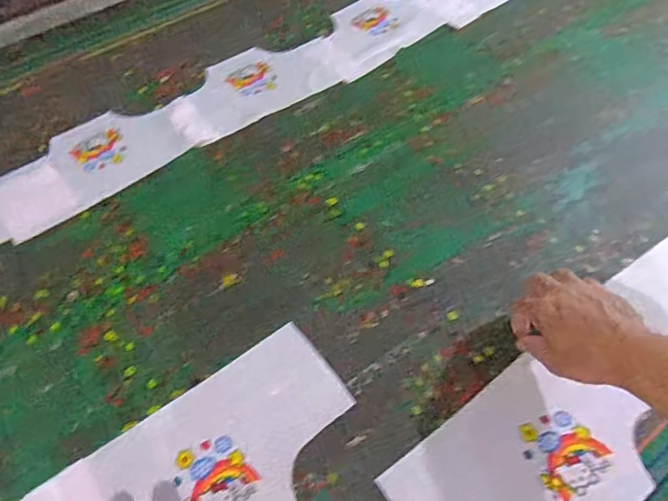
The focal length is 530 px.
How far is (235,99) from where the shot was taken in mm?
848

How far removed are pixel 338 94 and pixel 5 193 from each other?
51.4cm

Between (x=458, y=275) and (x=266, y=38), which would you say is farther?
(x=266, y=38)

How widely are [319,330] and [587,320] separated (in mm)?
279

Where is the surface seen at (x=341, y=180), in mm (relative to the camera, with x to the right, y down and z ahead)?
(9, -100, 763)

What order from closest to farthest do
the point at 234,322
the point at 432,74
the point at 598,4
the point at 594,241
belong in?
the point at 234,322 < the point at 594,241 < the point at 432,74 < the point at 598,4

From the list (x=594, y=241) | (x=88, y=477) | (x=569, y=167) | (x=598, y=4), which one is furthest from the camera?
(x=598, y=4)

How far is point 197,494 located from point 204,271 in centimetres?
26.3

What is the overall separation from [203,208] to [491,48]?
59.6cm

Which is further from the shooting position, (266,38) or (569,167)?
(266,38)

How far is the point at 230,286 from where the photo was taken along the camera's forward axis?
661mm

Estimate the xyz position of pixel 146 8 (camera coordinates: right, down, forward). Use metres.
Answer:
(-0.489, -0.629, 1.362)

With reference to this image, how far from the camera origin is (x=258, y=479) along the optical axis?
534 mm

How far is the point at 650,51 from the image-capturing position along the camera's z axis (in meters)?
0.94

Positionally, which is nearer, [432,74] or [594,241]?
[594,241]

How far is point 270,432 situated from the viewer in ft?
1.82

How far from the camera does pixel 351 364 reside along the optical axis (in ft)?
1.98

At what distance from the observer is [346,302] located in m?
0.65

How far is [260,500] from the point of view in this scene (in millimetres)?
524

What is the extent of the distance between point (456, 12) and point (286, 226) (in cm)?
56.1

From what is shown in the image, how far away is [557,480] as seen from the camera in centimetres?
54.0

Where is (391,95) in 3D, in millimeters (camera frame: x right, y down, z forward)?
(92, -251, 873)

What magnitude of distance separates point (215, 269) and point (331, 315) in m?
0.16
